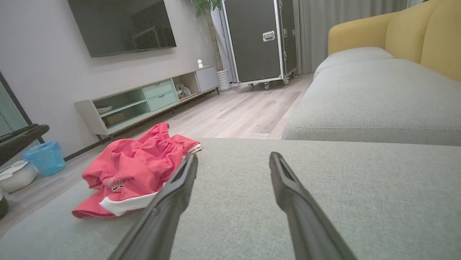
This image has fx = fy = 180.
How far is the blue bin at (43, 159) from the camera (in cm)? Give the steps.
Real size ≈ 26.9 cm
Opposite edges: (39, 145), (49, 175)
Size in the image = √((49 - 39)² + (175 - 145)²) = 32 px
Depth = focal length × real size / size in the image = 180 × 26.9 / 32 = 151.3 cm
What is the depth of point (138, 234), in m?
0.06
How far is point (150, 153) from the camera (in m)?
0.35
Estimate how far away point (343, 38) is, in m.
2.11
